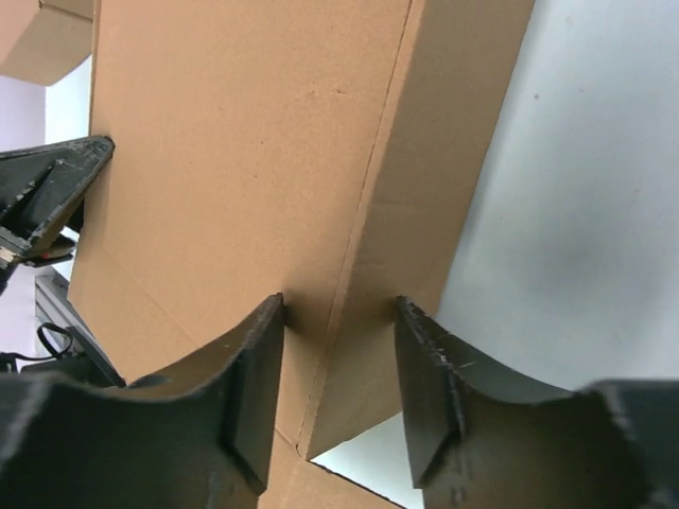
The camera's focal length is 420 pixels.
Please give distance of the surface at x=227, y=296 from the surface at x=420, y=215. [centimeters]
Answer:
8.8
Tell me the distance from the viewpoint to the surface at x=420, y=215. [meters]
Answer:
0.140
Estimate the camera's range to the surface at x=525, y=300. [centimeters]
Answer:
15.1
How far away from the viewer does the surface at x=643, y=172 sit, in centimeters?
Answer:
12.5
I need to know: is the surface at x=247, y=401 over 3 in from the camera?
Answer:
yes
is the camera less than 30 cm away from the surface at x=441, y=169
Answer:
yes
